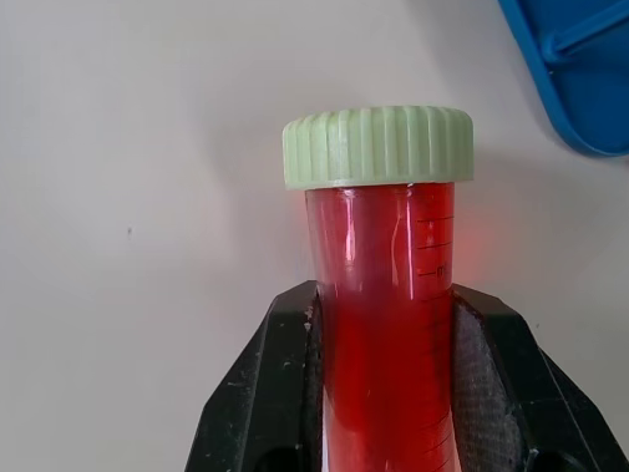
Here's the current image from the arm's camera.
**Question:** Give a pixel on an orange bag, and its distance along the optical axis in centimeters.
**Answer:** Not in view.

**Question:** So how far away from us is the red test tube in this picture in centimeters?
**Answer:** Approximately 8.9 centimeters.

